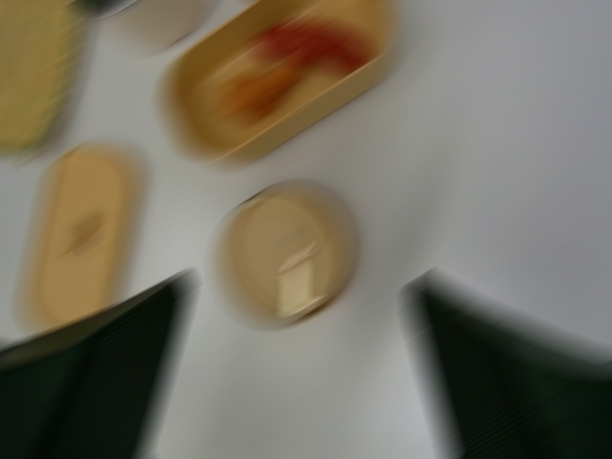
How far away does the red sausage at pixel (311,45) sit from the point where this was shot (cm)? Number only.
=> 29.3
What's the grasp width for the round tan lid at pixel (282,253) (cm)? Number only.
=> 10.7
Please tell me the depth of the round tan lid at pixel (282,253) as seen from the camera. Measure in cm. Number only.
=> 30.4
